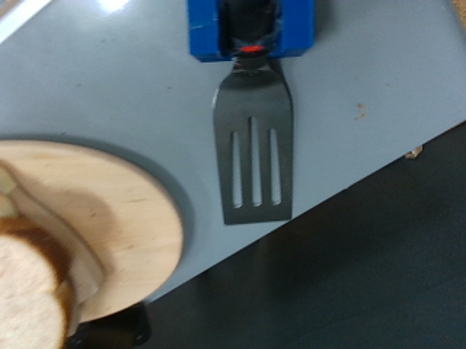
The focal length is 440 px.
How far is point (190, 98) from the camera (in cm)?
23.6
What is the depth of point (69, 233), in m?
0.25
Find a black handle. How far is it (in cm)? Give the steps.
Location: (246, 19)
Endpoints: (222, 28), (274, 28)
Span in the image = 274 - 222 = 52 px
True span ≈ 2.1 cm
Distance from the camera = focal length × true span / span in the image = 440 × 2.1 / 52 = 17.8 cm
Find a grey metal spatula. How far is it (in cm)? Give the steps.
Location: (252, 108)
Endpoints: (214, 111), (291, 111)
Span in the image = 291 - 214 = 77 px
True span ≈ 4.1 cm
Distance from the camera = focal length × true span / span in the image = 440 × 4.1 / 77 = 23.4 cm
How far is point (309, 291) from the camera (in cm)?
43.0
